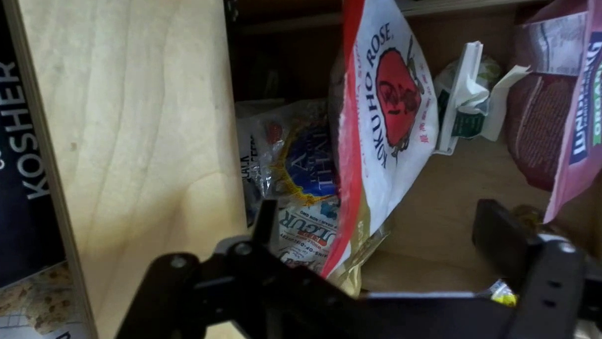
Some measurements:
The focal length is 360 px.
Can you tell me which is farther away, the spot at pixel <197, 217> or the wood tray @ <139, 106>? That would be the spot at pixel <197, 217>.
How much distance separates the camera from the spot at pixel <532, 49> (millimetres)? That's 296mm.
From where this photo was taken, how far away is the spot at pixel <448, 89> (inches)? 14.3in or so.
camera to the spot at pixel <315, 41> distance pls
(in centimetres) Depth: 46.9cm.
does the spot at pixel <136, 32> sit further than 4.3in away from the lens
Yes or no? yes
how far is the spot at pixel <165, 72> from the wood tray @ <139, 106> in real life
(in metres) My estimate is 0.023m.
